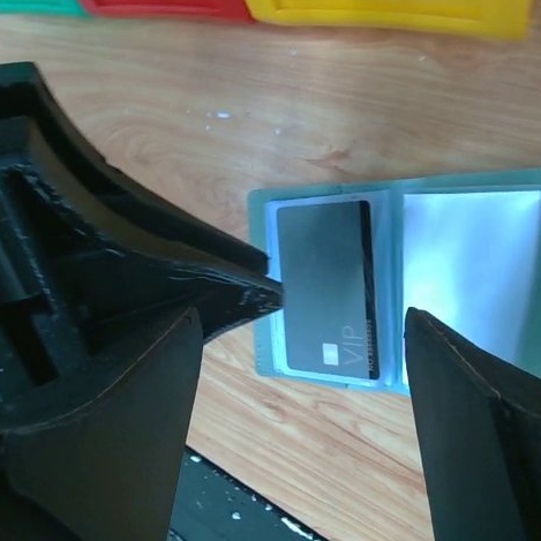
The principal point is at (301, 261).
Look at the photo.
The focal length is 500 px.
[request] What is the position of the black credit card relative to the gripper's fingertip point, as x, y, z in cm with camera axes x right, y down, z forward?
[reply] (1.6, -3.3, 9.6)
